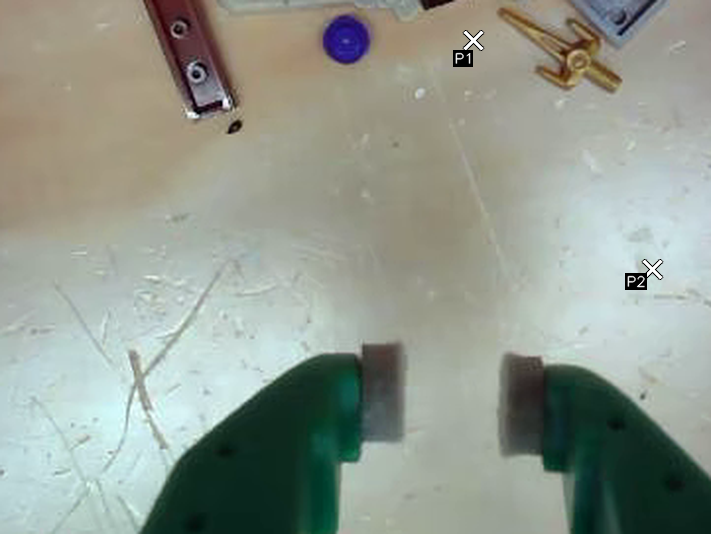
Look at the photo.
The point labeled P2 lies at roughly 13.2 cm from the camera.
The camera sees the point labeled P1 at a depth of 12.0 cm.
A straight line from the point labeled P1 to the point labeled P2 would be 5.6 cm long.
